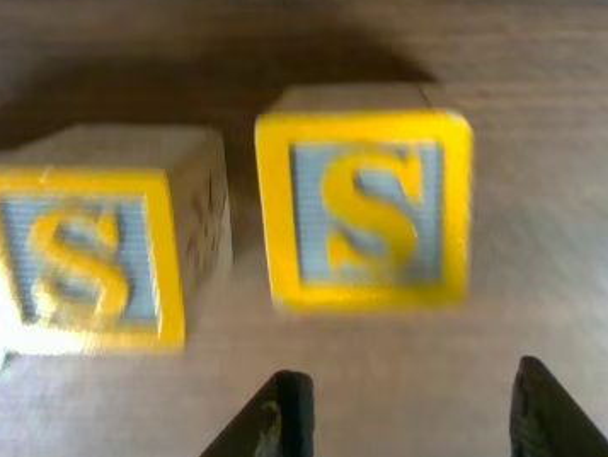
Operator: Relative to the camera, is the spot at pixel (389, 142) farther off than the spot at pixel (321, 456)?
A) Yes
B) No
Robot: B
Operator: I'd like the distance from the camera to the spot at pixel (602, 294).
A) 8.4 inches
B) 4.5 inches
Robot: B
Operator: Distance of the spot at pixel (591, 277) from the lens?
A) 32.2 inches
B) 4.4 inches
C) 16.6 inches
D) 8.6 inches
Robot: B
